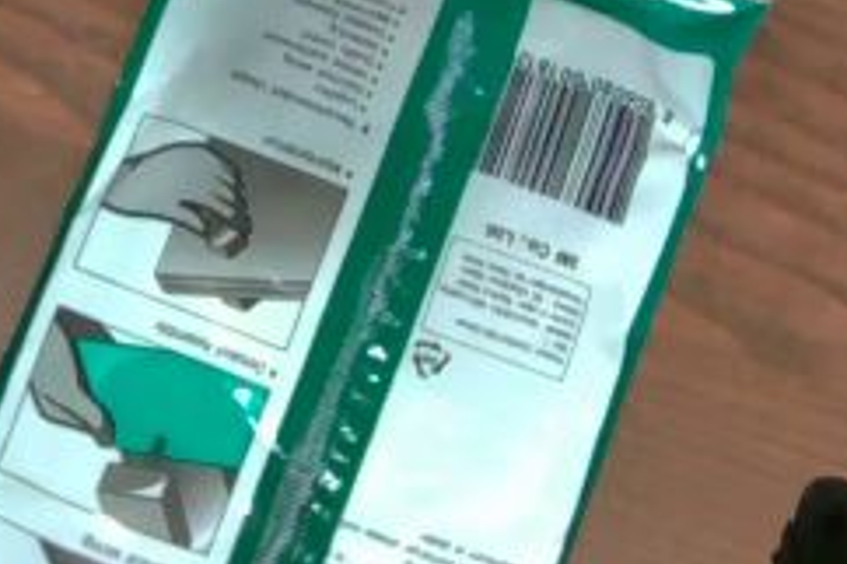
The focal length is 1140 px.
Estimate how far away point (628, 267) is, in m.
0.26
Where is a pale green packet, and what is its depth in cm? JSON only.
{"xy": [295, 422], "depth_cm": 25.1}
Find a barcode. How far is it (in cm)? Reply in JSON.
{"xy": [568, 141], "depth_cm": 26.2}
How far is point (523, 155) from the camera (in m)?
0.26
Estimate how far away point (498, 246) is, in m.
0.26
